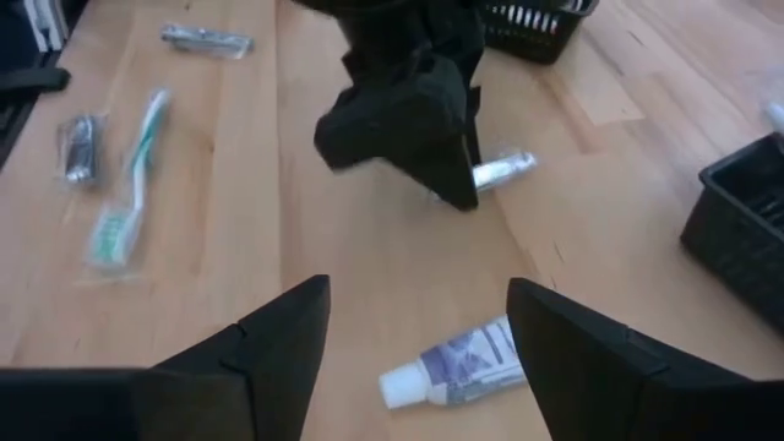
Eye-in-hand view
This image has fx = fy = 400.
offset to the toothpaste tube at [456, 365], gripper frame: Right: 2 centimeters, down: 6 centimeters, forward: 5 centimeters.
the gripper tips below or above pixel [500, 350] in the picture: Above.
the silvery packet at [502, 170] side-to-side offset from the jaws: Right: 6 centimeters.
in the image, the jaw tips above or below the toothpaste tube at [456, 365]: Above.
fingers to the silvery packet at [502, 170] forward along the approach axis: 15 centimeters.
